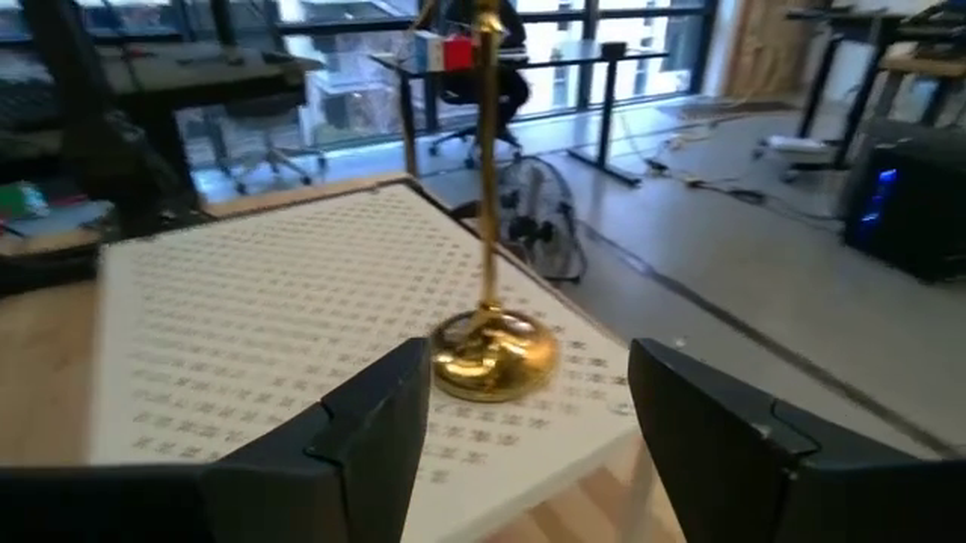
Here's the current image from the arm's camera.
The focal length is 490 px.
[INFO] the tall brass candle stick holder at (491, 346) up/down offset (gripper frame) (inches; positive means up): -2.3
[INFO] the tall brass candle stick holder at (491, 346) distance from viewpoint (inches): 9.2
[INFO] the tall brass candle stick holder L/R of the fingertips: left
